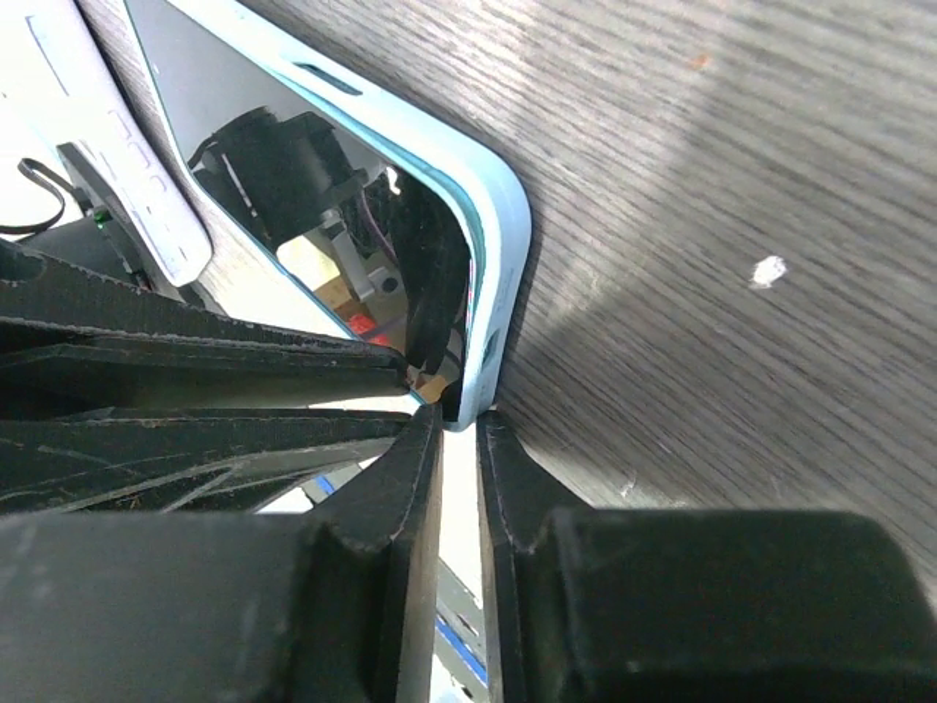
I want to know the distance between the gripper fingertips and the light-blue phone case at <494, 302>. -> Roughly 0.052 metres
